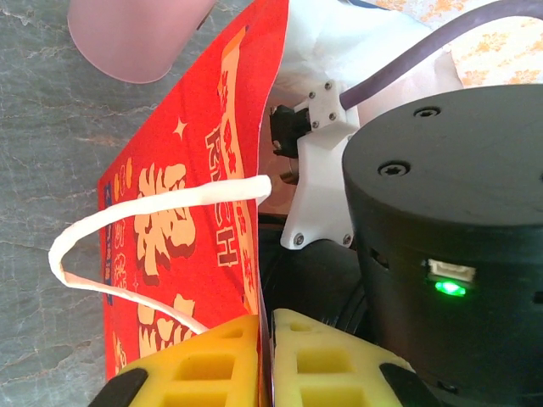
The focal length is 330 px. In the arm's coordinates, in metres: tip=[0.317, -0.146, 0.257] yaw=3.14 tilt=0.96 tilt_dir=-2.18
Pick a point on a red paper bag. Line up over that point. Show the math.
Red paper bag: at (187, 258)
Where the gripper would land: (91, 312)
Gap right in the image ≈ -0.001 m
Gap up in the image ≈ 0.025 m
Image right, in the arm's axes = (cos(yaw), sin(yaw)) = (cos(3.14), sin(3.14)) = (-1.000, 0.002)
Image up, in the arm's axes = (-sin(yaw), cos(yaw)) = (-0.002, -1.000)
Move = gap right · image right + gap up · image up = -0.001 · (-1.000, 0.002) + 0.025 · (-0.002, -1.000) = (0.001, -0.025) m
New position = tip + move = (0.317, -0.146) + (0.001, -0.025) = (0.318, -0.171) m
Distance to move = √(0.001² + (-0.025)²) = 0.025 m
Lined up to begin with (within 0.02 m)? 0.025 ≥ 0.02, so no
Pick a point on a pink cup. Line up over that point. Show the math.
Pink cup: at (132, 40)
Where the gripper would land: (91, 312)
Gap right in the image ≈ -0.008 m (as if seen from straight overhead; perspective puts the point's pixel right of the landing spot)
Gap up in the image ≈ 0.227 m
Image right, in the arm's axes = (cos(yaw), sin(yaw)) = (cos(3.14), sin(3.14)) = (-1.000, 0.002)
Image up, in the arm's axes = (-sin(yaw), cos(yaw)) = (-0.002, -1.000)
Move = gap right · image right + gap up · image up = -0.008 · (-1.000, 0.002) + 0.227 · (-0.002, -1.000) = (0.008, -0.227) m
New position = tip + move = (0.317, -0.146) + (0.008, -0.227) = (0.325, -0.373) m
Distance to move = √(0.008² + (-0.227)²) = 0.227 m
Lined up to begin with (within 0.02 m)? 0.227 ≥ 0.02, so no
